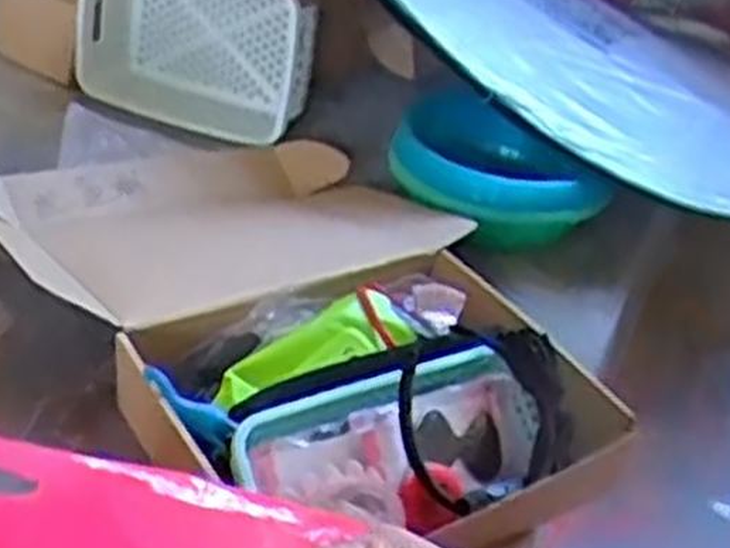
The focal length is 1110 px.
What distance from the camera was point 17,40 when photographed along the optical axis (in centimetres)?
155.7

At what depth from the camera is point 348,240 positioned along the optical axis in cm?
116.5

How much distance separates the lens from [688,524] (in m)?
1.250

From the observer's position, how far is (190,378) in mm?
935

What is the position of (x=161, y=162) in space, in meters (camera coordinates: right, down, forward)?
(-0.237, -0.130, 1.279)

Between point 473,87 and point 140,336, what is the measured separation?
19.40 inches

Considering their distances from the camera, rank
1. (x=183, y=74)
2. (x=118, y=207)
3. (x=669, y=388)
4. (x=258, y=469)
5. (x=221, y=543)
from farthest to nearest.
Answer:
(x=183, y=74) > (x=669, y=388) > (x=118, y=207) > (x=258, y=469) > (x=221, y=543)

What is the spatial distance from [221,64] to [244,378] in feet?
2.406

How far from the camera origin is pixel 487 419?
869 millimetres

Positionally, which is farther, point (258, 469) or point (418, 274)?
point (418, 274)

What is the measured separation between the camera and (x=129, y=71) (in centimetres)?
150.2

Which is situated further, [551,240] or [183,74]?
[183,74]

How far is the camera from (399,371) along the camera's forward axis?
2.700 feet

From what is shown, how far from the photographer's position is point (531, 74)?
1263mm

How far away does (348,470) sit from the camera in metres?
0.778

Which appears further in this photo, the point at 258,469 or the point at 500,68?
the point at 500,68

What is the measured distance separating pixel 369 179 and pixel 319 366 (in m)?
0.618

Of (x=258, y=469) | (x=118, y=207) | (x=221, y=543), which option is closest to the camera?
(x=221, y=543)

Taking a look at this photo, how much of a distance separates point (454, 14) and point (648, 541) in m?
0.624

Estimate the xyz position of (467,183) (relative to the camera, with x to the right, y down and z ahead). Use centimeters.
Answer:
(10.8, -9.6, 117.6)

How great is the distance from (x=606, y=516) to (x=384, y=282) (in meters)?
0.414

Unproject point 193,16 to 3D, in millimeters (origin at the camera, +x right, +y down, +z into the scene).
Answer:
(-234, -351, 1495)

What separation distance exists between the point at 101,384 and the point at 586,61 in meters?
0.755
